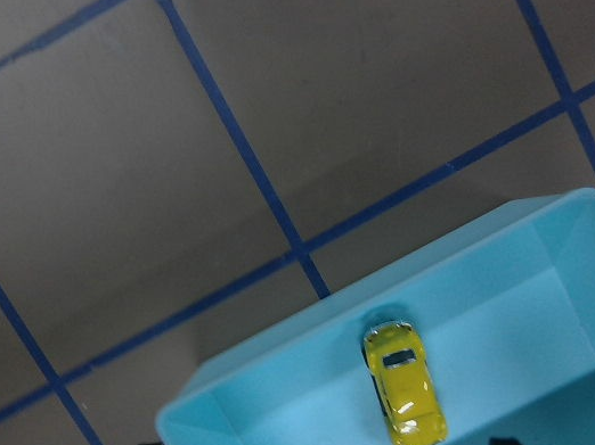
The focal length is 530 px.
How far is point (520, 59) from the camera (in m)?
0.408
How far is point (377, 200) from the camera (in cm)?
42.8
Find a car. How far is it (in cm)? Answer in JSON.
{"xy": [393, 353], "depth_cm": 41.0}
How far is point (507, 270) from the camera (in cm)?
43.2
